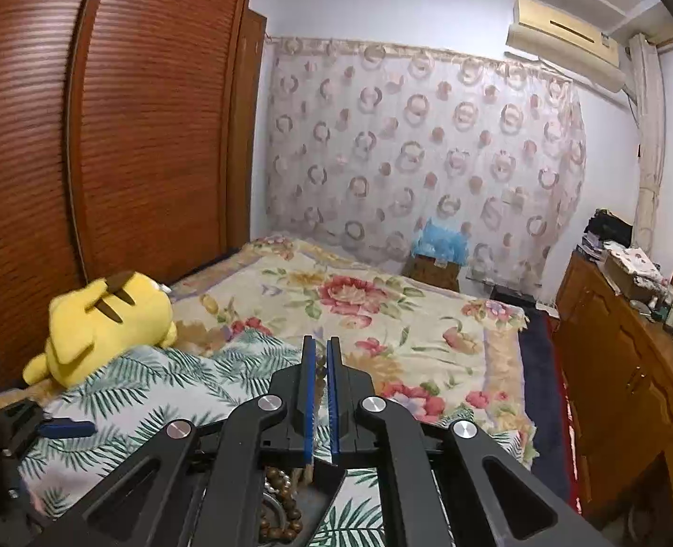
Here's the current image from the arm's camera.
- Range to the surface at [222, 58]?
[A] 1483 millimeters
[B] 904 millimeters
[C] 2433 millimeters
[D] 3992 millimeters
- [B]
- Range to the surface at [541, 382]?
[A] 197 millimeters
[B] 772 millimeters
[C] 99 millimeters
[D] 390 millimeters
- [B]
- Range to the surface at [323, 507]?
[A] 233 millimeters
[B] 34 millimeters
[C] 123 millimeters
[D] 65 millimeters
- [A]
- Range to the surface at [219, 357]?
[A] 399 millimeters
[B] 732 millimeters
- [B]
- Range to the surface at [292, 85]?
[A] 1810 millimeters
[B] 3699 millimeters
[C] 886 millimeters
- [A]
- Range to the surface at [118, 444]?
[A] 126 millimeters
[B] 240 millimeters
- [B]
